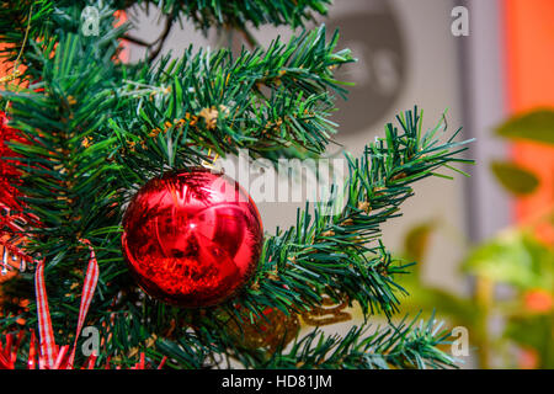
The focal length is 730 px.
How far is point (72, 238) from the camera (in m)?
0.351
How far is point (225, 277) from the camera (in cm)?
34.8
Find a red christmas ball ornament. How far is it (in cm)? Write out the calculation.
Pixel: (192, 238)
Endpoints: (122, 240), (262, 234)
Apparent size = sqrt((262 - 122)**2 + (240 - 234)**2) = 140 px
True size ~ 6.7 cm
Distance = focal length * true size / apparent size = 730 * 6.7 / 140 = 34.9 cm
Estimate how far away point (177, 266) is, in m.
0.345
